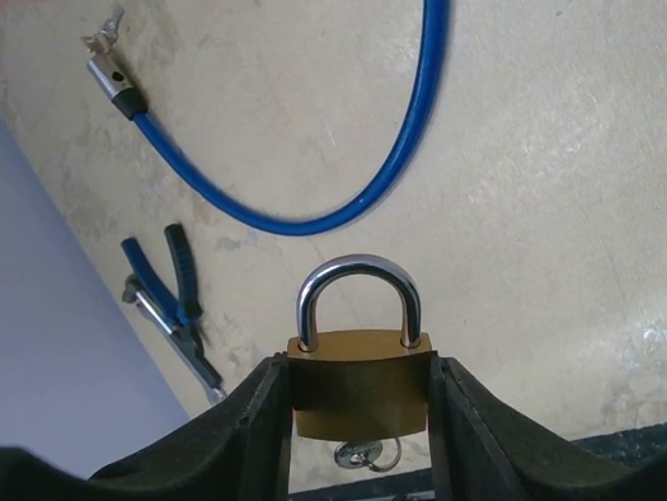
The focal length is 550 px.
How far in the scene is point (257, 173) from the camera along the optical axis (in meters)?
0.458

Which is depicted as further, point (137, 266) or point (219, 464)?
point (137, 266)

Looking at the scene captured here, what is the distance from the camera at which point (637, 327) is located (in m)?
0.295

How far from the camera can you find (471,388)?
11.9 cm

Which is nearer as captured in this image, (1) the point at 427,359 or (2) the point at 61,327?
(1) the point at 427,359

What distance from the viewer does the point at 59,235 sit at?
0.753 metres

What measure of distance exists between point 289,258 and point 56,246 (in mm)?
428

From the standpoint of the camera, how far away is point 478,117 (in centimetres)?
31.5

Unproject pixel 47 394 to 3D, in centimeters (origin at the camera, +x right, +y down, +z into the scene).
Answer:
(-34.0, 17.2, 67.0)

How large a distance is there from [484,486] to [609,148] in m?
0.237

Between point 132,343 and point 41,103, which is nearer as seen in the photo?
point 41,103

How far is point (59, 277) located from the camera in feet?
2.401

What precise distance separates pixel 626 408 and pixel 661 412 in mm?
19

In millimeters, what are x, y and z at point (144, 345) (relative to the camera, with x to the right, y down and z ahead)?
(-247, 124, 735)

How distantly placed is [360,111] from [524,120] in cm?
11.3

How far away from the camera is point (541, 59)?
0.921ft

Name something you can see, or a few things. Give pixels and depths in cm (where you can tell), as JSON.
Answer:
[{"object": "blue cable", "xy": [419, 125]}, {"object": "brass padlock", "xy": [358, 398], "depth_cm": 14.6}, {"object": "worktop", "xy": [648, 150], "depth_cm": 26.1}, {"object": "silver shackle", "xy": [358, 271]}]

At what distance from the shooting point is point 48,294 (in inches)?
28.27
